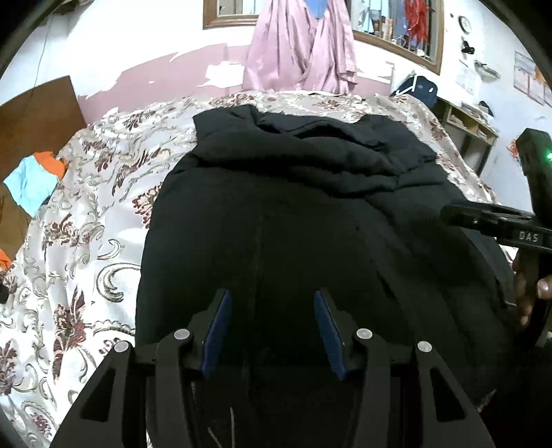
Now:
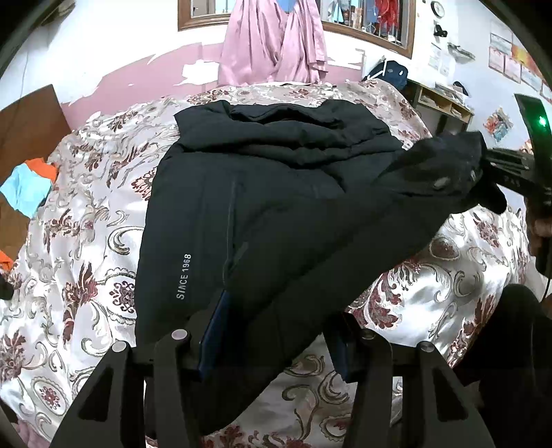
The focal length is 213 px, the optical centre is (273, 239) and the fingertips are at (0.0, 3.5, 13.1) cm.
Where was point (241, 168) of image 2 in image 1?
[270, 193]
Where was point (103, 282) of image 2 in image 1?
[92, 330]
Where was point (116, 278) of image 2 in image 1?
[106, 333]
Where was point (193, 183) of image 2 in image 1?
[208, 209]
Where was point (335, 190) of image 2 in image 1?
[387, 229]
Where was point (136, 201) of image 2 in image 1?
[134, 227]
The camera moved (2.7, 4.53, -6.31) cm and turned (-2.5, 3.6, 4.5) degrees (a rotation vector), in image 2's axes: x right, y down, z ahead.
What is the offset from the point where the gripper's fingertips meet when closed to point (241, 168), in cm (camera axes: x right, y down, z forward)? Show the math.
Match in image 1: (270, 193)
Lens distortion: too large to triangulate
Estimated depth ≈ 30.0 cm
Right of the camera ≈ -4.6 cm
Down from the camera ≈ -10.5 cm
From the fingertips = (right, down, depth) - fingertips = (-4.6, -10.5, 30.0) - (0.0, 3.5, 13.1) = (-4.6, -14.0, 16.9) cm
Would closing now pinch that exact spot? no
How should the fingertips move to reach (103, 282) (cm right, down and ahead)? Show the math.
Match in image 1: (92, 330)
Lens distortion: too large to triangulate
Estimated depth ≈ 18.6 cm
Right of the camera ≈ -19.8 cm
Down from the camera ≈ 4.9 cm
From the fingertips = (right, down, depth) - fingertips = (-19.8, 4.9, 18.6) - (0.0, 3.5, 13.1) = (-19.8, 1.4, 5.5) cm
Would closing now pinch that exact spot? no
